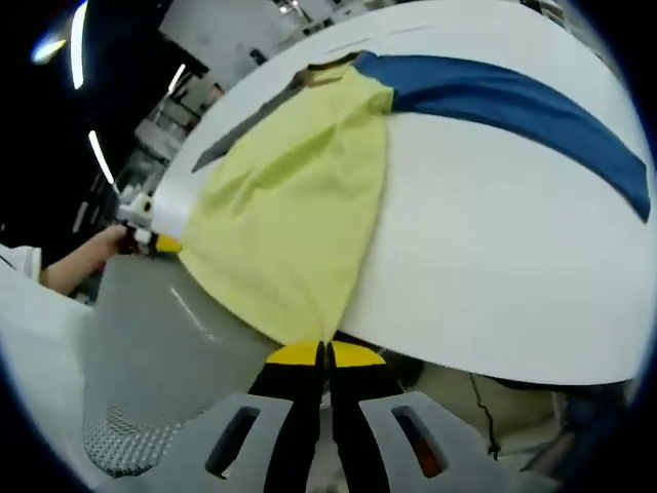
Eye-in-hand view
1. Could you estimate how far the spot at <438, 141> is from the camera?
A: 0.07 m B: 0.04 m C: 0.15 m
C
2. The spot at <321, 212> — depth?
A: 0.56 m B: 0.18 m C: 0.32 m D: 0.10 m
B
3. How much further away from here is the spot at <313, 192> than the spot at <264, 394>?
A: 0.13 m B: 0.08 m
A
4. Estimate the distance between the camera and the spot at <471, 367>.
A: 0.09 m B: 0.05 m C: 0.02 m D: 0.03 m
A
5. how far the spot at <264, 394> from the spot at <321, 212>
A: 0.14 m B: 0.28 m
A
6. The spot at <194, 239> to the spot at <313, 192>, how far?
A: 1.14 m B: 0.41 m C: 0.24 m D: 0.68 m
C
